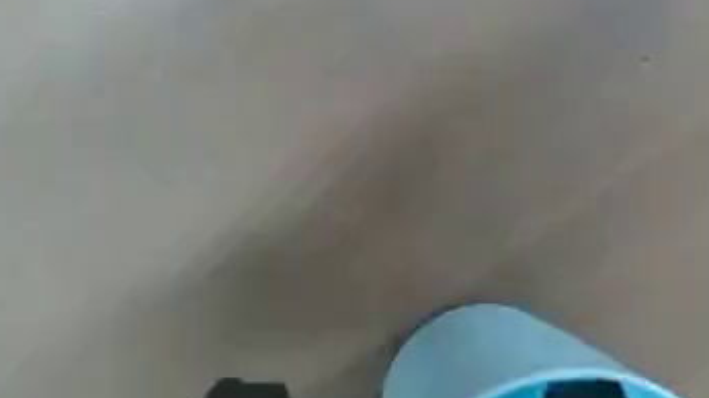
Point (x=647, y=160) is 0.0 cm above the tabletop.
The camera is 21.5 cm above the tabletop.
